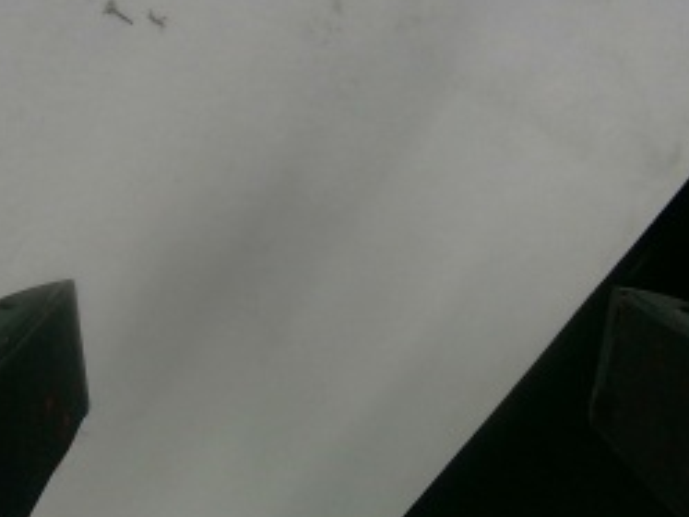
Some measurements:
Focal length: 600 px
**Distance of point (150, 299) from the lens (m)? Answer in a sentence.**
Point (150, 299) lies at roughly 0.192 meters from the camera.

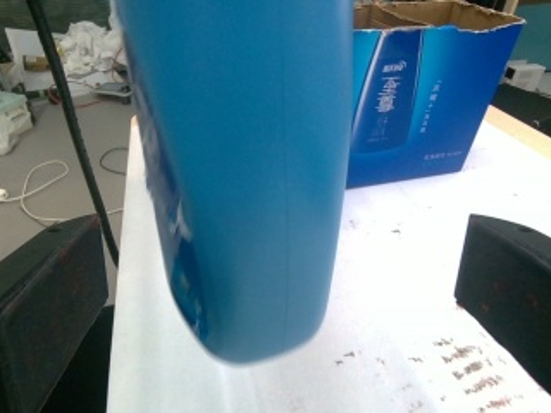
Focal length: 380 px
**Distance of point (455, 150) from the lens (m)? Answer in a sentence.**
Point (455, 150) lies at roughly 0.435 meters from the camera.

